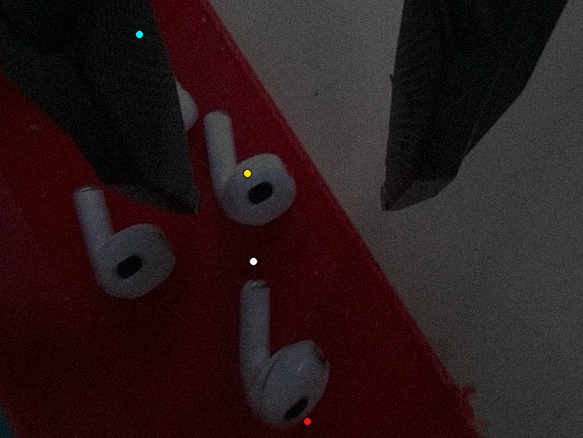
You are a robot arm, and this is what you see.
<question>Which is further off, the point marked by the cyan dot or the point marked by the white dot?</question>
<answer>The point marked by the white dot.</answer>
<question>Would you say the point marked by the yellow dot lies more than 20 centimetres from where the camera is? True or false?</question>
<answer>False.</answer>
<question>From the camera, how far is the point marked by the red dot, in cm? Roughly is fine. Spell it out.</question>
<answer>Eleven centimetres.</answer>
